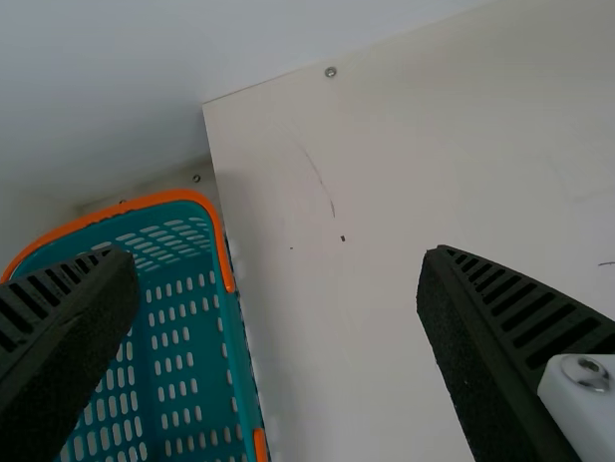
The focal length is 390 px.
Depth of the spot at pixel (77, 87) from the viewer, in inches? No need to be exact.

Approx. 17in.

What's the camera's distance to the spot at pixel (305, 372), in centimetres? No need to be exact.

Approx. 40cm.

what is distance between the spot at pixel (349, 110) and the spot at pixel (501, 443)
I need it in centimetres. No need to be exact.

Approx. 44cm.

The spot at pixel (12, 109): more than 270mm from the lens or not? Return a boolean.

True

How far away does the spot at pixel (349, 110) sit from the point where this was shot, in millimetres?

Approx. 463mm.

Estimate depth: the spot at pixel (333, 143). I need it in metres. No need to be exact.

Approx. 0.46m.

